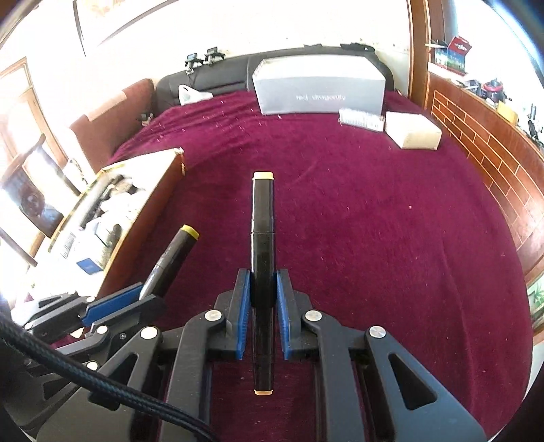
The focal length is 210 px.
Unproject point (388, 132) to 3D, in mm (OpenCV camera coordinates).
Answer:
(243, -178, 321)

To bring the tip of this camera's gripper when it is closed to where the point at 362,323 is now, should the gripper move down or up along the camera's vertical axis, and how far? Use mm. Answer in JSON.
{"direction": "down", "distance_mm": 48}

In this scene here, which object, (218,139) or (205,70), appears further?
(205,70)

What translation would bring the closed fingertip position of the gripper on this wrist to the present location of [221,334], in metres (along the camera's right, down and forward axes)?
(-0.017, 0.006, -0.056)

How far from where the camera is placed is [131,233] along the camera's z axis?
219mm

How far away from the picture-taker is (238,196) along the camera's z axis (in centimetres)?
28.3

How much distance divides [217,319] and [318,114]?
0.471 m

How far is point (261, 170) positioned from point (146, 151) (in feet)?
1.165

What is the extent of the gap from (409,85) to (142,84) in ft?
6.861

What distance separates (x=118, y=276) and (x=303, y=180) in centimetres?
26.5

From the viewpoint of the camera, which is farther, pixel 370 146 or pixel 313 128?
pixel 313 128

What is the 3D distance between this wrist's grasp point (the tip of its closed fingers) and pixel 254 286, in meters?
0.016

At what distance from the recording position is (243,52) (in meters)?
1.200

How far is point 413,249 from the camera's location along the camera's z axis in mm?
184

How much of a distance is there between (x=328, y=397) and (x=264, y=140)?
0.387 m

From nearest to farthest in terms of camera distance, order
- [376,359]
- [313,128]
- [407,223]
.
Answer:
1. [376,359]
2. [407,223]
3. [313,128]

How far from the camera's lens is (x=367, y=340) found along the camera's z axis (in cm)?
6.2

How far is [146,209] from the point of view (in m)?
0.246

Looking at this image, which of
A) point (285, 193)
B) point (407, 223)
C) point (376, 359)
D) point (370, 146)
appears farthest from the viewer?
point (370, 146)

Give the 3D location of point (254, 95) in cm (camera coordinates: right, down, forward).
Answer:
(-2.0, -40.2, 56.9)

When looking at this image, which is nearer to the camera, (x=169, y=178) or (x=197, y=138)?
(x=169, y=178)

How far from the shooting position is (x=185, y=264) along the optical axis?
0.738 feet

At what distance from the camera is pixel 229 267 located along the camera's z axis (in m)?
0.215

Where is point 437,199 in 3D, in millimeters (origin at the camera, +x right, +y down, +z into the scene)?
(247, -35, 217)

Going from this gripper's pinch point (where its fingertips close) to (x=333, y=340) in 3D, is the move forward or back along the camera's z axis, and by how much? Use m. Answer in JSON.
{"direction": "back", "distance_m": 0.065}

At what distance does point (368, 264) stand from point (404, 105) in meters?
0.536

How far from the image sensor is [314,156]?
0.314 m
